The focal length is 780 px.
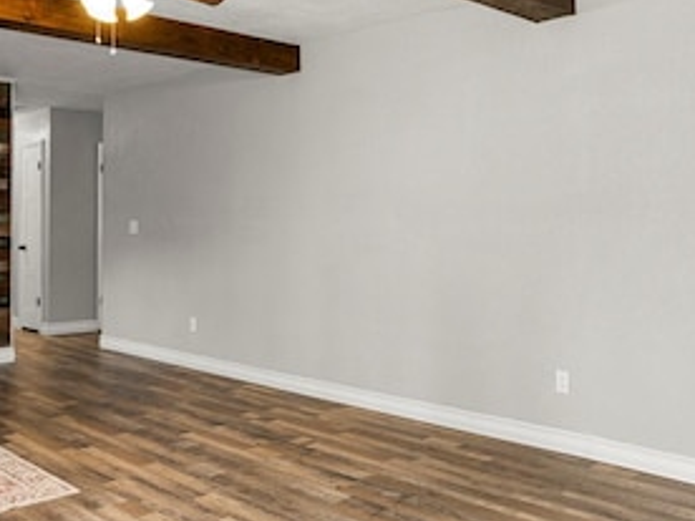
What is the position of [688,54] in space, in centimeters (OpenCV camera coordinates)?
(167, -102, 389)

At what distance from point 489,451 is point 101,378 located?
129 inches

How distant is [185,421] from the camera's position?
5.00 metres

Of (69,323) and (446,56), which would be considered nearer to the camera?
(446,56)

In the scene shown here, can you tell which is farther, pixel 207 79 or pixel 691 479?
pixel 207 79

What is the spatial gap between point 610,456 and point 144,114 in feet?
16.6

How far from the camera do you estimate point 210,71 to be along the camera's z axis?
6.34 metres

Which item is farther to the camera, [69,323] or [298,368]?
[69,323]

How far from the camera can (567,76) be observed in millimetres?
4337

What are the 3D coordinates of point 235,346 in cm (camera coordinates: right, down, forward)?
(-93, 69, 640)

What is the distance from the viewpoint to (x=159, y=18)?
483 centimetres

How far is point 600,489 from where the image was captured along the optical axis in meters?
3.87

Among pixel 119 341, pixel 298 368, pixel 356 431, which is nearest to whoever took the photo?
pixel 356 431

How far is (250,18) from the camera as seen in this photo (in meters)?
4.94

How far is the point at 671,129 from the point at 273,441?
108 inches

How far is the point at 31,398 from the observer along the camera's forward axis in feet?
18.1

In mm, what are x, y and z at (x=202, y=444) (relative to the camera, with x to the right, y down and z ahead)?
(-840, 1042, 4508)

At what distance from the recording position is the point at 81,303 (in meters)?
8.69

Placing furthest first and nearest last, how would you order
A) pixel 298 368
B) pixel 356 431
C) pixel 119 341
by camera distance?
pixel 119 341 → pixel 298 368 → pixel 356 431

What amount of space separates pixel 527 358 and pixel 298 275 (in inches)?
77.3

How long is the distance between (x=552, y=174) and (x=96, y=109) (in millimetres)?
5825

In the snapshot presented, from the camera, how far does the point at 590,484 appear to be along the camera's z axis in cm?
394

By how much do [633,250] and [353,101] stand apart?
7.27 feet
